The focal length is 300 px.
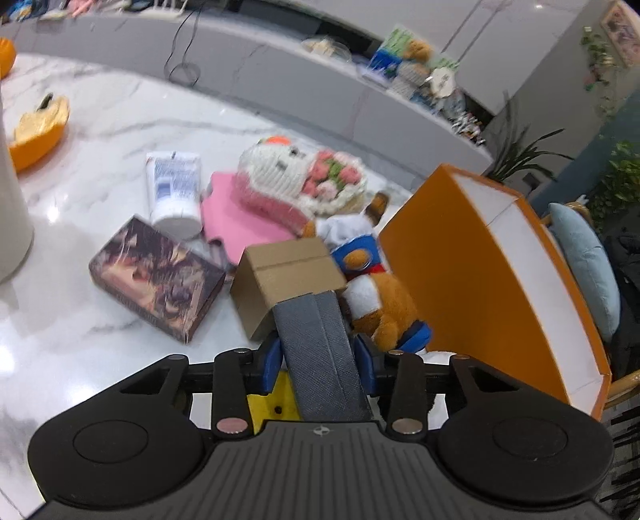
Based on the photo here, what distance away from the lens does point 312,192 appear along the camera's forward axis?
234 millimetres

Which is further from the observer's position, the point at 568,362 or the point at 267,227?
the point at 568,362

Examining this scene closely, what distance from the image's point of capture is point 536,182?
1.63 meters

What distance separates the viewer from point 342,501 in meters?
0.04

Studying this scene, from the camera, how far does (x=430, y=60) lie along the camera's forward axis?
3.568 feet

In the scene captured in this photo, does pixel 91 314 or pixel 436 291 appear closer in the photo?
pixel 91 314

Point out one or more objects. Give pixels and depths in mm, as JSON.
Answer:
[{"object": "tan cardboard box", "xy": [284, 280], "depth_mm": 166}, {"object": "orange box", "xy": [480, 280], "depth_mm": 214}, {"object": "brown bear plush", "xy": [380, 304], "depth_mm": 171}, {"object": "dark picture box", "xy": [160, 280], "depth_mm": 169}, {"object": "white marble table", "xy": [80, 320], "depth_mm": 144}, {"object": "dark grey box", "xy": [322, 352], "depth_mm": 112}]

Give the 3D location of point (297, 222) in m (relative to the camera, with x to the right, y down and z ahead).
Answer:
(-0.019, -0.037, 0.237)

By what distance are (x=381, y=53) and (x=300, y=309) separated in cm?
145.4

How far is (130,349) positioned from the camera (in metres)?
0.15

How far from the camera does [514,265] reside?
368 mm

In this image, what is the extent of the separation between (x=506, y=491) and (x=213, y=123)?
0.39m

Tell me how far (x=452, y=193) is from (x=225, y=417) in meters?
0.24

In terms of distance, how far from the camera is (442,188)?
24.5 centimetres

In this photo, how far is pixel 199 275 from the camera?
18.3 centimetres

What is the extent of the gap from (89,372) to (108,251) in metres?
0.08

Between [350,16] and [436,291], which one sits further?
[350,16]

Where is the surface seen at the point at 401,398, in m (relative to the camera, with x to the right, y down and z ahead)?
(0.022, 0.035, 0.073)
